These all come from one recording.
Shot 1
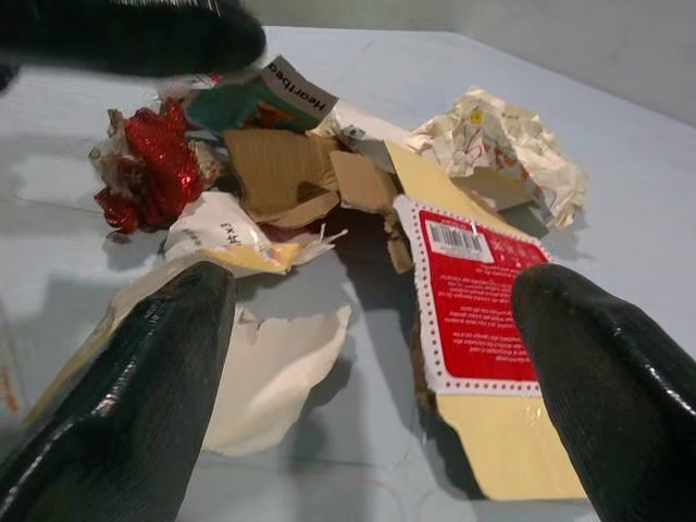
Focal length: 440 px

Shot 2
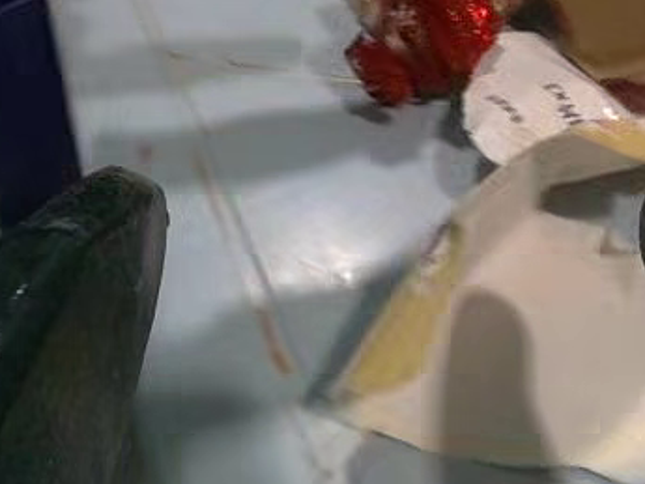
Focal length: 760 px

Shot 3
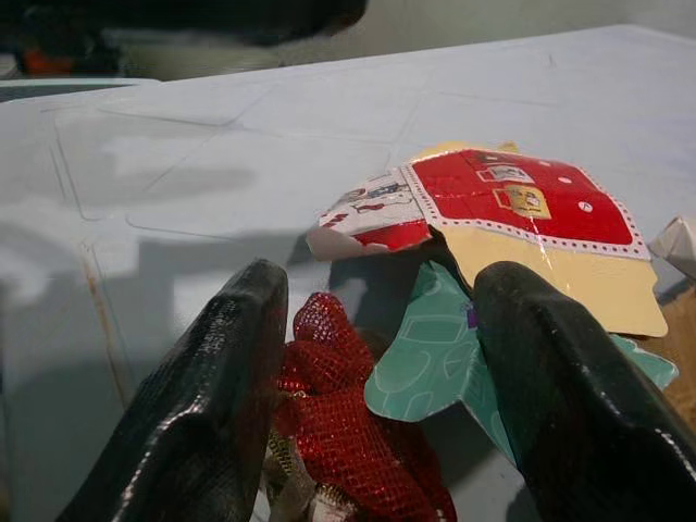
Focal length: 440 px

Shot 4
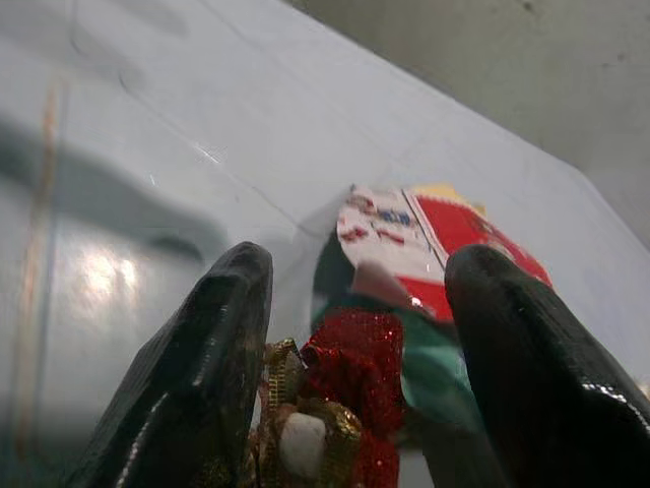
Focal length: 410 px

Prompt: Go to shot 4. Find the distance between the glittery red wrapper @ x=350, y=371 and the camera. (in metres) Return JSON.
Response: {"answer_m": 0.091}

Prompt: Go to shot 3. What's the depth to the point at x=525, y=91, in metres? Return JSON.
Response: {"answer_m": 0.382}

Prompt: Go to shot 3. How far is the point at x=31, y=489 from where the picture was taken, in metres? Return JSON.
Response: {"answer_m": 0.112}

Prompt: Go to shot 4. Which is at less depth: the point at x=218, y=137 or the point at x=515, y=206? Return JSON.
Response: {"answer": "point at x=218, y=137"}

